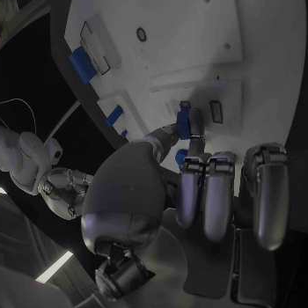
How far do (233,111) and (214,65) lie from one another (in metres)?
0.039

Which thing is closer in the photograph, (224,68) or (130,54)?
(224,68)

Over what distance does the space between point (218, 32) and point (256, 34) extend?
0.093 ft

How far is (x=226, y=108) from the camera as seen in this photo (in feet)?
0.318

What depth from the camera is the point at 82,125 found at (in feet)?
4.398

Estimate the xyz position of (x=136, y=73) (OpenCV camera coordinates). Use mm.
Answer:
(-28, -92, 157)

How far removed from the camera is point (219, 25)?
0.054 meters

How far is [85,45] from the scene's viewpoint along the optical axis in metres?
0.156

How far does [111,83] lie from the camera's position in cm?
21.8

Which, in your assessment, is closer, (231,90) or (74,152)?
(231,90)

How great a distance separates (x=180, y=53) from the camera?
0.295ft

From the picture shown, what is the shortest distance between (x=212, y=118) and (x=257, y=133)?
0.176 ft

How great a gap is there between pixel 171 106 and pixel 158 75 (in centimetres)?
3.8

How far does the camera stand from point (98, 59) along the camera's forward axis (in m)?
0.156

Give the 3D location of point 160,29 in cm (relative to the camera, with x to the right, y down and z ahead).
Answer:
(0.3, -8.8, 8.4)

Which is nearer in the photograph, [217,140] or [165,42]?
[165,42]

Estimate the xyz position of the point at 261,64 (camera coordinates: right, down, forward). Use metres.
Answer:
(0.080, -0.053, 0.055)

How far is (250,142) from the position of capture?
0.111m

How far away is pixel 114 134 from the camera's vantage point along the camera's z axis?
0.522 m

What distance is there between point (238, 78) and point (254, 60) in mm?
21

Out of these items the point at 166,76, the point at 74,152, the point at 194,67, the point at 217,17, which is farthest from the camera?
the point at 74,152

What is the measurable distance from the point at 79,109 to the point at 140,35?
4.982 feet

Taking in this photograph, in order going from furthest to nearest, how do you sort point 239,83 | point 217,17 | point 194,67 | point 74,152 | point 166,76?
point 74,152
point 166,76
point 194,67
point 239,83
point 217,17
